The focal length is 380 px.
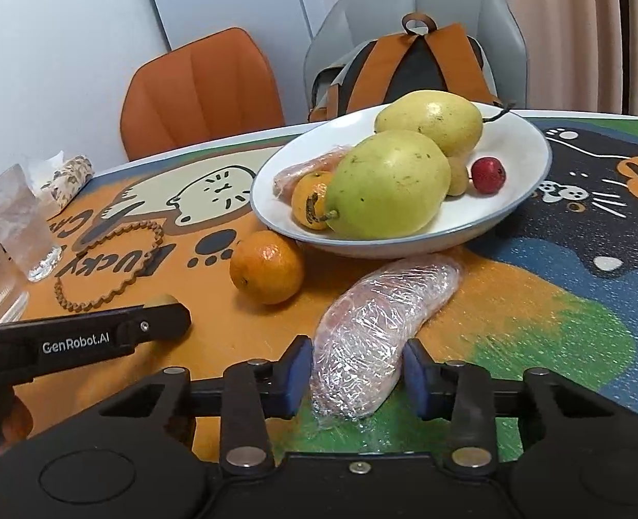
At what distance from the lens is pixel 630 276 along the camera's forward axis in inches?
6.20

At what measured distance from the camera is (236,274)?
0.212 meters

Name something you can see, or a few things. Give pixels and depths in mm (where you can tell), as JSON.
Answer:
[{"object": "loose orange", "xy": [266, 267], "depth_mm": 202}, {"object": "white bowl", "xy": [486, 209]}, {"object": "plastic-wrapped fruit", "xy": [384, 320], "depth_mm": 150}, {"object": "red berry", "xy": [487, 176], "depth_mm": 226}, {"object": "tabletop", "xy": [528, 304], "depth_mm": 171}]

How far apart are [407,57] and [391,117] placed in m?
0.454

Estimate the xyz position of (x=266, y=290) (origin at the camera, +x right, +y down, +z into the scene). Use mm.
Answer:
(-28, 17, 205)

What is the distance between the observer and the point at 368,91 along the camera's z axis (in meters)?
0.618

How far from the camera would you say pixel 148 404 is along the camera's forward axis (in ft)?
0.277

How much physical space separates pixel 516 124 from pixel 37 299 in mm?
482

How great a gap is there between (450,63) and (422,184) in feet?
1.616

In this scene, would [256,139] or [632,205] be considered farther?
[256,139]

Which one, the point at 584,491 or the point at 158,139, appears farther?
the point at 158,139

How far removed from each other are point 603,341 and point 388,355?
0.104 m

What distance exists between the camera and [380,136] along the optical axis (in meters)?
0.209

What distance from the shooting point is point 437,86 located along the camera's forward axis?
22.37 inches

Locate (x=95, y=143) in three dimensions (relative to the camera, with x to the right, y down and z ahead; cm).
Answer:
(-62.0, -30.9, 89.2)

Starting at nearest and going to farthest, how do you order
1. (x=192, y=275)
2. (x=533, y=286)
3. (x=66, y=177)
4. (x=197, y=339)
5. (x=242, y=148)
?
(x=533, y=286), (x=197, y=339), (x=192, y=275), (x=242, y=148), (x=66, y=177)

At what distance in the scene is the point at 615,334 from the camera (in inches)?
5.44

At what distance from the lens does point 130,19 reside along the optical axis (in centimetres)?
91.3
